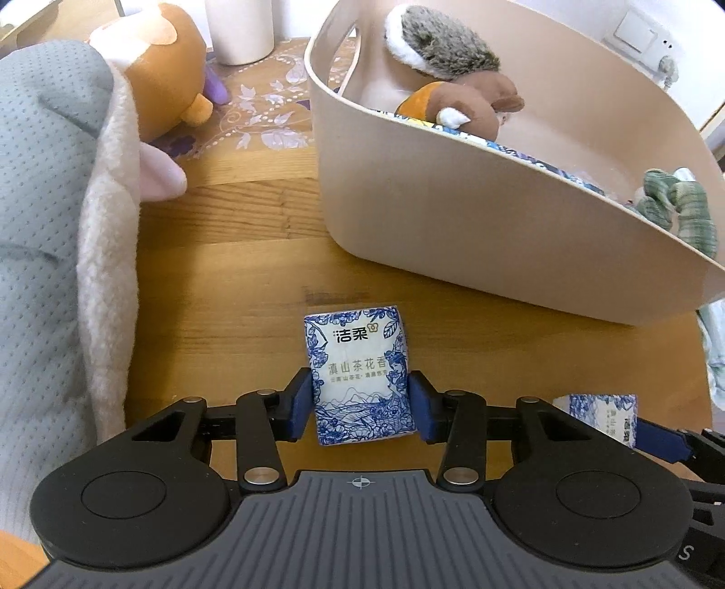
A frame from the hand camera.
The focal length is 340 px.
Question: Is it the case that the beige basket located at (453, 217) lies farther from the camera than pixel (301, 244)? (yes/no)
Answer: no

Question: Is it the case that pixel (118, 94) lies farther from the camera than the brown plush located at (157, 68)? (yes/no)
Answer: no

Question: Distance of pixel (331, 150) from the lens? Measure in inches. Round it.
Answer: 4 in

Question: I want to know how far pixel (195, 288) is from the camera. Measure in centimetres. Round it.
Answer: 19 cm

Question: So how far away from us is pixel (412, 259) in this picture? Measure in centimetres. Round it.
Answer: 17 cm

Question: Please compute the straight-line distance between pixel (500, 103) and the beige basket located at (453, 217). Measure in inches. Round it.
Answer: 5 in

